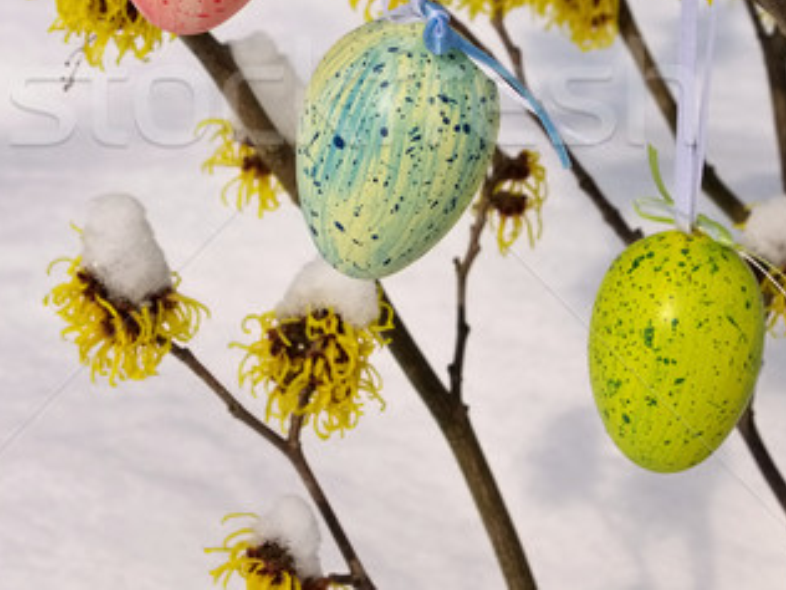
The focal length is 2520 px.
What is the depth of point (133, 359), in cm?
68.3
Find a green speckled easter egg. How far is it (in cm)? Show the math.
Pixel: (391, 148)
Opposite edges: (356, 277), (421, 26)
Apparent size = √((421 − 356)² + (277 − 26)²) = 259 px
Actual size ≈ 5.7 cm
Distance from the camera = focal length × actual size / apparent size = 2520 × 5.7 / 259 = 55.5 cm
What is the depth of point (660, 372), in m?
0.590
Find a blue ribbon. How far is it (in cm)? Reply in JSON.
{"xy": [458, 43], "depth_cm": 55.6}
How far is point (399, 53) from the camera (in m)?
0.549
